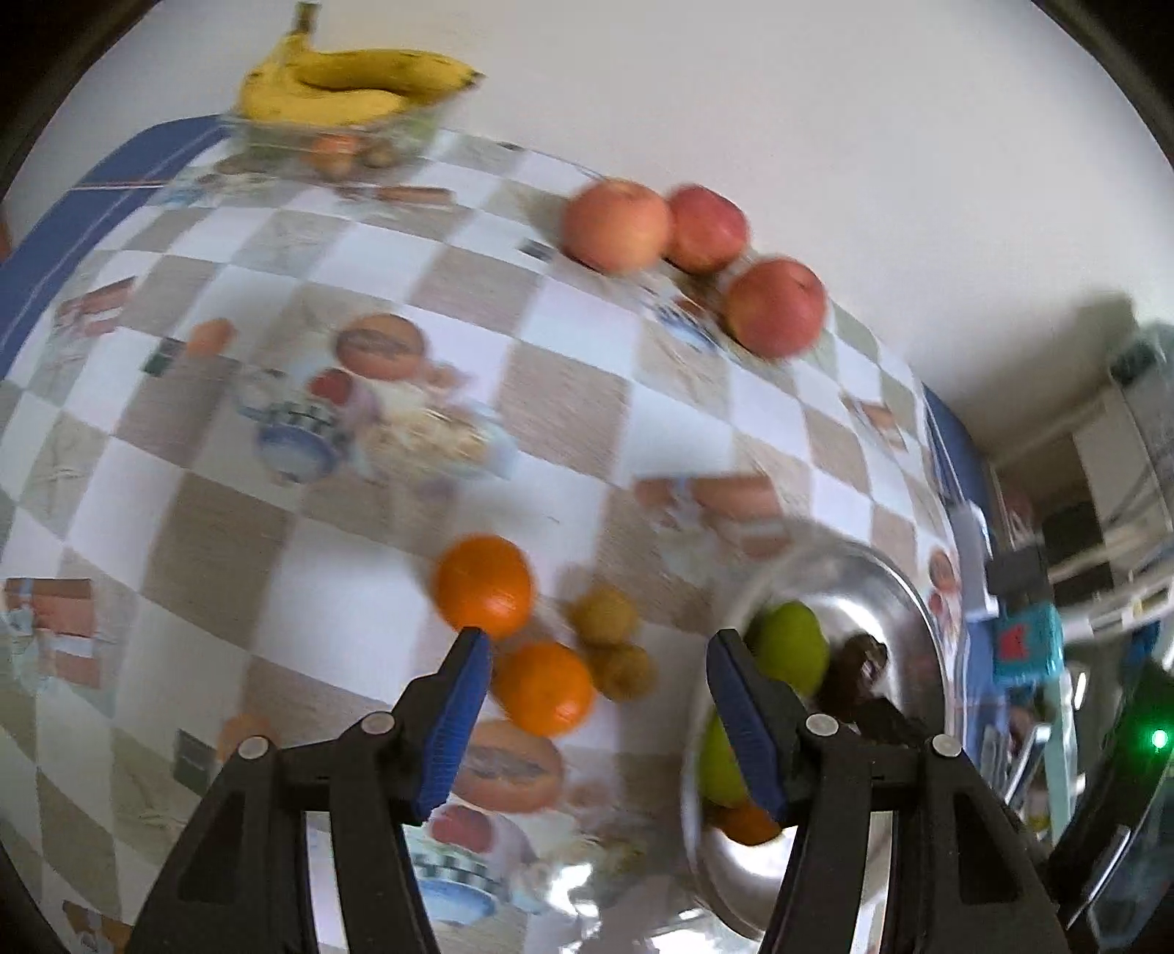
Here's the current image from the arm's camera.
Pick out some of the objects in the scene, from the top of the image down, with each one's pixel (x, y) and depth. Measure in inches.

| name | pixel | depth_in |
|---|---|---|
| red apple | [612, 227] | 9.2 |
| red apple | [710, 232] | 10.8 |
| red apple | [775, 309] | 10.3 |
| orange fruit | [485, 583] | 6.0 |
| metal bowl | [850, 588] | 9.6 |
| small brown round fruit | [604, 616] | 6.9 |
| green fruit | [790, 646] | 7.6 |
| small brown round fruit | [626, 672] | 6.7 |
| orange fruit | [545, 688] | 5.9 |
| green fruit | [721, 783] | 6.3 |
| orange fruit | [745, 823] | 6.3 |

